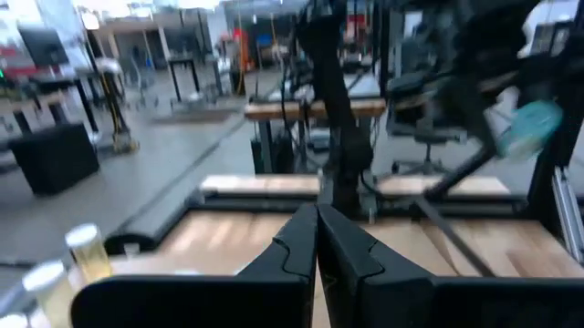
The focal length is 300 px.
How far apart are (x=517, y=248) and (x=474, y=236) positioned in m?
0.064

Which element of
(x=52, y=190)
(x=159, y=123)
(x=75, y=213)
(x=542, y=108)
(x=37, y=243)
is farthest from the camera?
(x=159, y=123)

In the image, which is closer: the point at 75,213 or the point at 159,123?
the point at 75,213

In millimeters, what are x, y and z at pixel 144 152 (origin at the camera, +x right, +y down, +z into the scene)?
(-1884, -173, 3713)

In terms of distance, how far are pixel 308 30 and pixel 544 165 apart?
0.472 m

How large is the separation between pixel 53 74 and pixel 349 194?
173.30 inches

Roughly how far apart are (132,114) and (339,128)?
591.3 cm

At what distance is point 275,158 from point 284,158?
251 mm

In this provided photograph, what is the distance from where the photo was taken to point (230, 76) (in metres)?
5.462

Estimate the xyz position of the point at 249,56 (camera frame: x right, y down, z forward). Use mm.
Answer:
(-796, -1983, 5295)

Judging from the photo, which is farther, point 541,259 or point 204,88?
point 204,88

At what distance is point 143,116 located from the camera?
5.361 m

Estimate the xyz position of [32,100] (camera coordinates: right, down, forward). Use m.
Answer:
(-2.738, -0.688, 3.059)

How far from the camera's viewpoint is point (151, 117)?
5.263 m

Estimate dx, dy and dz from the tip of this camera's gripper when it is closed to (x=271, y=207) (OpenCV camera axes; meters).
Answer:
(-0.060, 0.073, 0.551)

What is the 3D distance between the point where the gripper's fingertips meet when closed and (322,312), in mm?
177

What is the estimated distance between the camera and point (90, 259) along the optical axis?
0.285 m

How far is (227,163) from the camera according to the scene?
3172mm

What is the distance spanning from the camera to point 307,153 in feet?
8.956

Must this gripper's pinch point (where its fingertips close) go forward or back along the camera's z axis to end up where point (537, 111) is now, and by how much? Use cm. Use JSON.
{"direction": "forward", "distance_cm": 15.1}

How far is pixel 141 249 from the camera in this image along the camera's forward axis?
1.837 ft

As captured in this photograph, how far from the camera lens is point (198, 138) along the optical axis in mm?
4052

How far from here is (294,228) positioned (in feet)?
0.266

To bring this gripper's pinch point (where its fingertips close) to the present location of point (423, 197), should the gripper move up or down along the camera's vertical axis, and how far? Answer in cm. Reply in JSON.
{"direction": "down", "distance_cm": 4.5}

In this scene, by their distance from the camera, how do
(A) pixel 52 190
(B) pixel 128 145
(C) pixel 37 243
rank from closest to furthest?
1. (C) pixel 37 243
2. (A) pixel 52 190
3. (B) pixel 128 145

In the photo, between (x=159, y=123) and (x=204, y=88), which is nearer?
(x=159, y=123)

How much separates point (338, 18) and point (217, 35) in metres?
5.280
